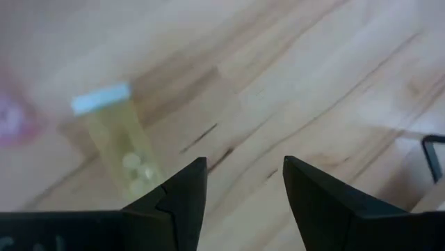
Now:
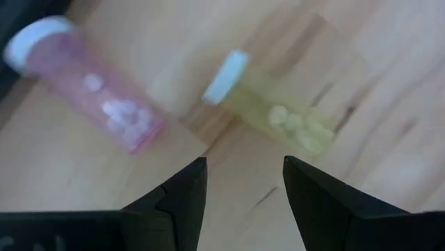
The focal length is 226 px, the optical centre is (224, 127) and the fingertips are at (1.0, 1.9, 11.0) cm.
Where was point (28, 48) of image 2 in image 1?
out of view
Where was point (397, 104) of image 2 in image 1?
[265, 154]
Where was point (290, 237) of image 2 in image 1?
out of view
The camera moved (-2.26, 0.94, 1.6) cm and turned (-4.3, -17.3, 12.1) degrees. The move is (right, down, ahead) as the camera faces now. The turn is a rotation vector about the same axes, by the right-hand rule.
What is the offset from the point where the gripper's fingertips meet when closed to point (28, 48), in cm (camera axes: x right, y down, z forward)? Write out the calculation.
Match in image 1: out of view, so can't triangulate
Depth ≈ 9.6 cm
Right of the camera ≈ -8.5 cm
Down from the camera ≈ -3.4 cm
Offset = (right, down, depth) - fingertips = (-8.5, -3.4, 9.6) - (1.0, 1.9, 11.0) = (-9.5, -5.3, -1.4) cm
Between the fingers? no
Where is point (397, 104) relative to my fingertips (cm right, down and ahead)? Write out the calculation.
Match in image 1: (265, 154)
Lens distortion: small
Without the rotation = (265, 154) rotated by (4.3, 17.3, -12.1) degrees = (345, 121)
Disparity in x = 345 - 397 = -52 px
Pixels from centre = 345 - 224 = 121 px
Depth = (focal length × move right - pixels from centre × move ahead) / disparity = (226 × (-2.26) - 121 × 1.6) / (-52) = (-510.76 - 193.6) / (-52) = -704.36 / (-52) = 13.5 cm
Right of the camera = (x - centre x) × depth / focal length = (397 - 224) × 13.5 / 226 = 10.3 cm
Down from the camera = (y - centre y) × depth / focal length = (104 - 127) × 13.5 / 226 = -1.4 cm
Offset = (right, down, depth) - fingertips = (10.3, -1.4, 13.5) - (1.0, 1.9, 11.0) = (9.3, -3.3, 2.5) cm
Between the fingers? no
